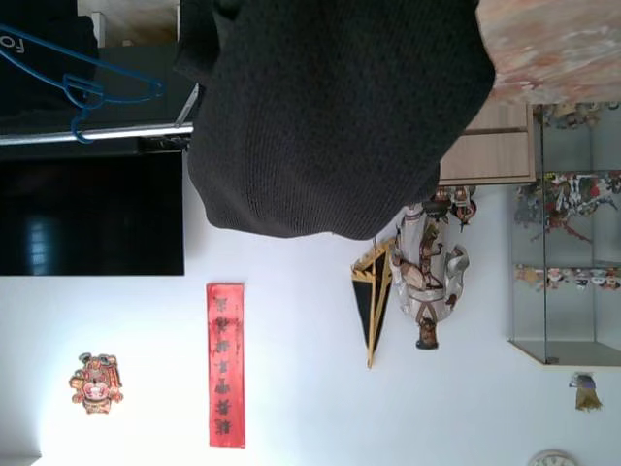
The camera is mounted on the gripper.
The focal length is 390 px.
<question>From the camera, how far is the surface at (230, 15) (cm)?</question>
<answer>Approx. 9.4 centimeters</answer>
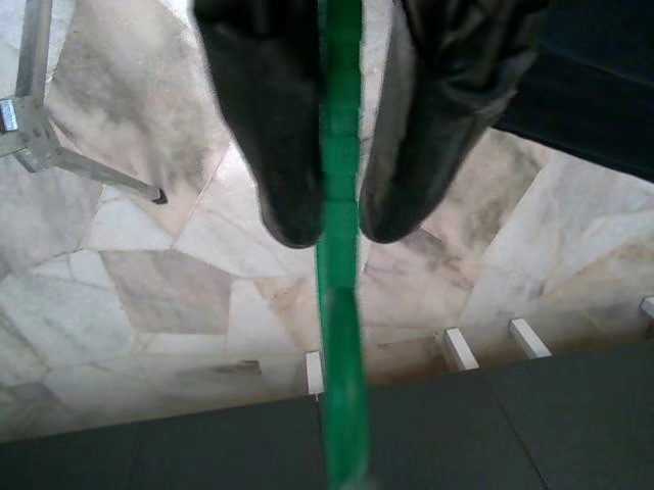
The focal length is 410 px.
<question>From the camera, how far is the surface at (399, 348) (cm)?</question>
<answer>Approx. 115.1 centimeters</answer>
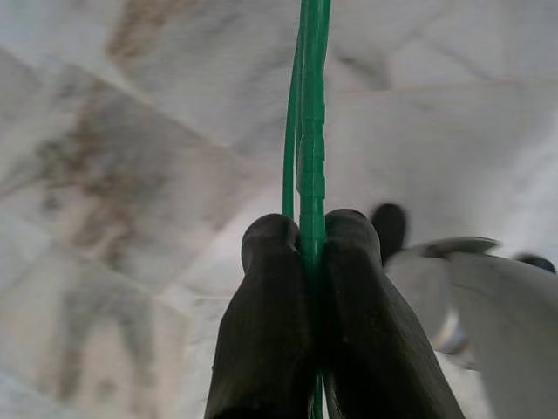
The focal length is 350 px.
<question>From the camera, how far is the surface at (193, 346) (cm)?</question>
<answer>Approx. 69.0 centimeters</answer>
